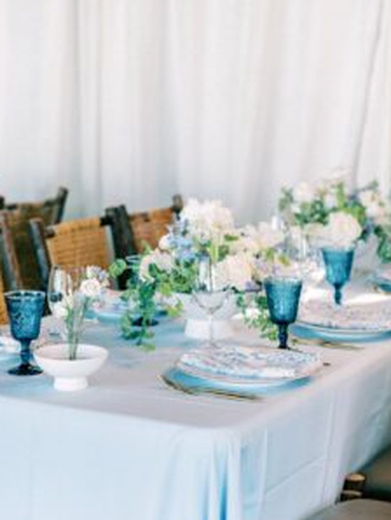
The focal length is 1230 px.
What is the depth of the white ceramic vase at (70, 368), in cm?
243.6
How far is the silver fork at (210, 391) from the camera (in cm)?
243.2
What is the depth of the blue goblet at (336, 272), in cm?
330.7
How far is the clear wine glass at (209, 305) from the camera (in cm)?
289.1
